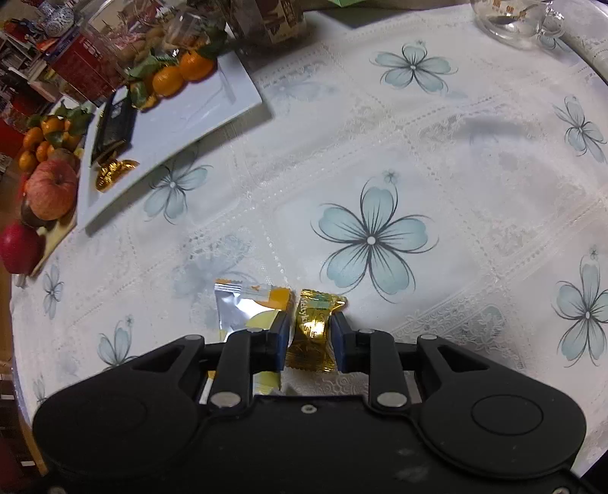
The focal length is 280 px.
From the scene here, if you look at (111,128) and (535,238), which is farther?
(111,128)

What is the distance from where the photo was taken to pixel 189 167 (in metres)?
0.237

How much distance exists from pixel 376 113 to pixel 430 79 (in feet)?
0.229

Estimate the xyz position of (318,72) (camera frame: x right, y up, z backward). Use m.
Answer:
(0.008, 0.169, -0.235)

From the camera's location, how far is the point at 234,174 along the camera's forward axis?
0.726ft

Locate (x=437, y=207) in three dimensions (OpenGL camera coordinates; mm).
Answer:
(86, 28, -178)

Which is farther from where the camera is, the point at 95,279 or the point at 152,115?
the point at 152,115

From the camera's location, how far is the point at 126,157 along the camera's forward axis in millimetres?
266

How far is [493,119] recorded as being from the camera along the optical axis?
182 mm

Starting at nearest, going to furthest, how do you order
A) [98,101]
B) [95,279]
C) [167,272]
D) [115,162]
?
[167,272] → [95,279] → [115,162] → [98,101]

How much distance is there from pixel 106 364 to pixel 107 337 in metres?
0.029

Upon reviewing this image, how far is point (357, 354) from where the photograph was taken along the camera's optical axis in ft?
0.307

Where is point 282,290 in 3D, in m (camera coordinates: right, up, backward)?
(-0.018, -0.026, -0.177)

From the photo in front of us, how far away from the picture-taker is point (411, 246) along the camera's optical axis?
0.176 m

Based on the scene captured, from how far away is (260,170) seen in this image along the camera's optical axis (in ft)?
0.712

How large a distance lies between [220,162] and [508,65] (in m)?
0.308

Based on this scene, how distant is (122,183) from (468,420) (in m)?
0.306

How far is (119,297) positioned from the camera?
0.221 m

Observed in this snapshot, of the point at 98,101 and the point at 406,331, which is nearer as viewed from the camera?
the point at 406,331

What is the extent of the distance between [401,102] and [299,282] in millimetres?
167

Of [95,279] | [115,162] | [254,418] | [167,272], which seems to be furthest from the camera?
[115,162]

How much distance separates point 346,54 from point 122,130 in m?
0.267

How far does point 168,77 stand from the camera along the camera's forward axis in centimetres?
25.6
